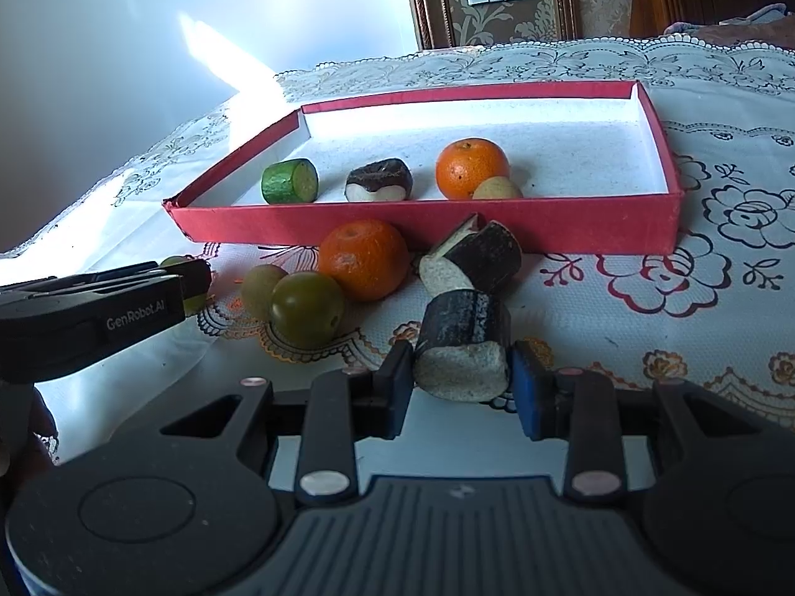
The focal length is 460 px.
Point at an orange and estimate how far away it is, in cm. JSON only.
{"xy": [365, 255], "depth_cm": 20.6}
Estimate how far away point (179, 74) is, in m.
0.812
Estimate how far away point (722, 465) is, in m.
0.054
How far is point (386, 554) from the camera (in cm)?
4.3
